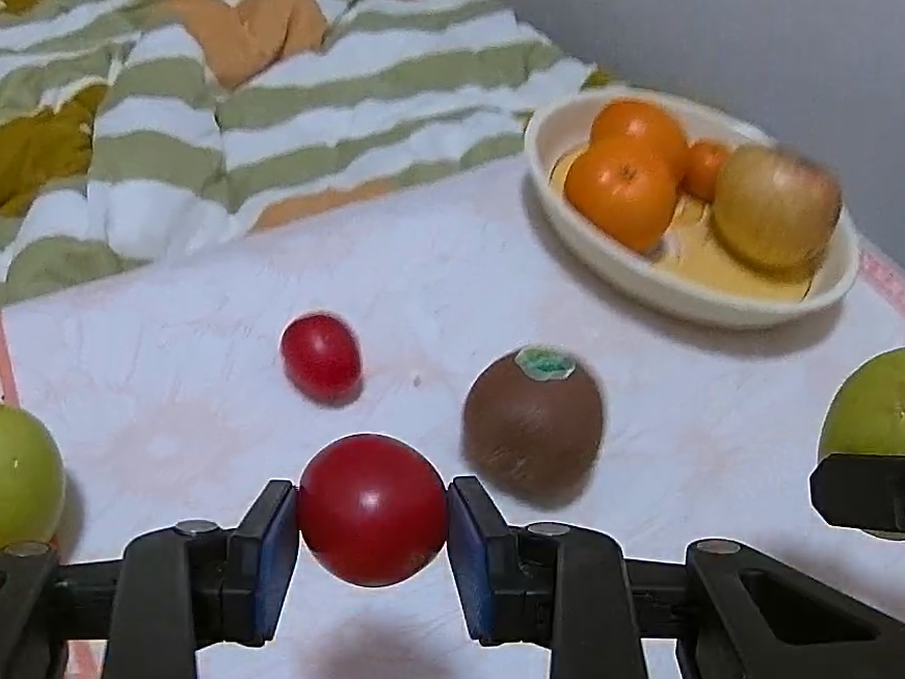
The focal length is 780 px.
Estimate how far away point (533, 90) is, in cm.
89.0
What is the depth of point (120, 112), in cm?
69.4
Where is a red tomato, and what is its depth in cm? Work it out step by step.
Pixel: (368, 497)
Opposite edges: (372, 435), (372, 585)
Size in pixels = 585 - 435 = 150 px
True size: about 3.0 cm
Distance from the camera = focal length * true size / size in pixels = 780 * 3.0 / 150 = 15.6 cm
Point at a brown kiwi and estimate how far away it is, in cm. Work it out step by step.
Pixel: (535, 403)
Opposite edges: (534, 346), (534, 498)
Size in pixels = 498 - 346 = 152 px
True size: about 5.5 cm
Distance from the camera = focal length * true size / size in pixels = 780 * 5.5 / 152 = 28.2 cm
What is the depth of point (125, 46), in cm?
83.1
